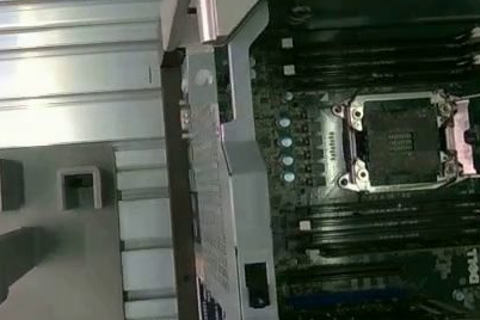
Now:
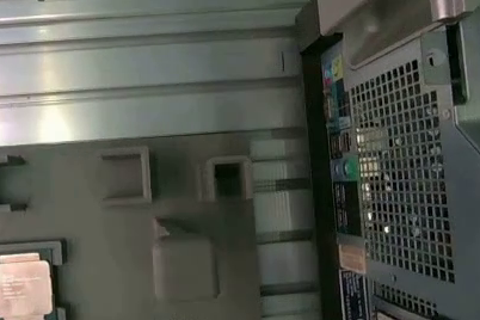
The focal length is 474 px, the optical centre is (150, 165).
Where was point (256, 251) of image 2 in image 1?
[120, 258]
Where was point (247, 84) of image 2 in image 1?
[116, 96]
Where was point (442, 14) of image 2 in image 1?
[206, 37]
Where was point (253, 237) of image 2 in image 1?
[118, 244]
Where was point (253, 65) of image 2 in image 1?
[122, 77]
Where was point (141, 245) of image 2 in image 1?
hidden
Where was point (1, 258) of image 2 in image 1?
out of view
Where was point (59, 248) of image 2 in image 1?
out of view
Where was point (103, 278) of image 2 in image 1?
out of view
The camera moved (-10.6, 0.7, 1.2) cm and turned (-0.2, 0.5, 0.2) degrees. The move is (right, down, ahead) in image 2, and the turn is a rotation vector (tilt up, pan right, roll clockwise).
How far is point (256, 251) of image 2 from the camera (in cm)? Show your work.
Match in image 1: (120, 258)
Lens distortion: small
Without the rotation = (120, 258) rotated by (0.2, -0.5, -0.2) degrees = (116, 256)
Disparity in x = 116 − 256 = -140 px
Pixels from centre = 116 − 150 = -34 px
Depth = (focal length × move right − pixels from centre × move ahead) / disparity = (474 × (-10.6) − (-34) × 1.2) / (-140) = (-5024.4 − (-40.8)) / (-140) = -4983.6 / (-140) = 35.6 cm
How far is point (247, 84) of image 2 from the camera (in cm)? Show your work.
Match in image 1: (116, 96)
Lens distortion: small
Without the rotation = (116, 96) rotated by (0.2, -0.5, -0.2) degrees = (112, 94)
Disparity in x = 112 − 247 = -135 px
Pixels from centre = 112 − 150 = -38 px
Depth = (focal length × move right − pixels from centre × move ahead) / disparity = (474 × (-10.6) − (-38) × 1.2) / (-135) = (-5024.4 − (-45.6)) / (-135) = -4978.8 / (-135) = 36.9 cm
